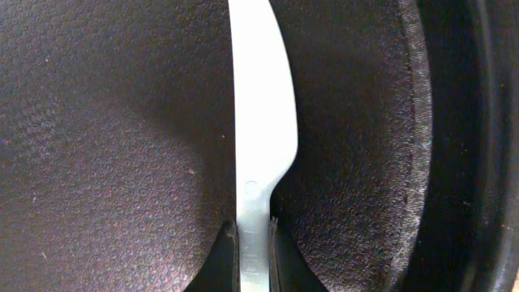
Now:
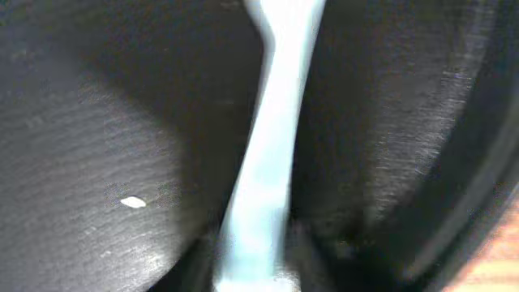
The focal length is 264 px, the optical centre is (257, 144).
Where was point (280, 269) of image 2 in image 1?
out of view
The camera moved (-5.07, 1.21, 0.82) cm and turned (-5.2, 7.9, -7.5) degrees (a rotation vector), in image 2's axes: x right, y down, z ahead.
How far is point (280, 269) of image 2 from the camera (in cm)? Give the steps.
In image 1: out of view, so can't triangulate
Depth ≈ 9.6 cm
